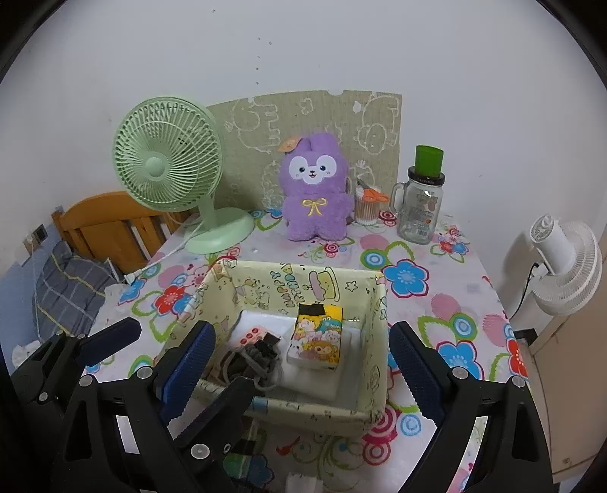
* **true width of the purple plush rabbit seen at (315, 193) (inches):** 4.9
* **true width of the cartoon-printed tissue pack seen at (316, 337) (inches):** 2.0
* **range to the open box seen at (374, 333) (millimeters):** 195
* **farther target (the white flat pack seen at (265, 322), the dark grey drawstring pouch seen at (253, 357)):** white flat pack
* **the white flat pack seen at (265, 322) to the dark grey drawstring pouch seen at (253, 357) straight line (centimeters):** 8.4
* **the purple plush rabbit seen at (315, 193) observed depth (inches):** 16.3
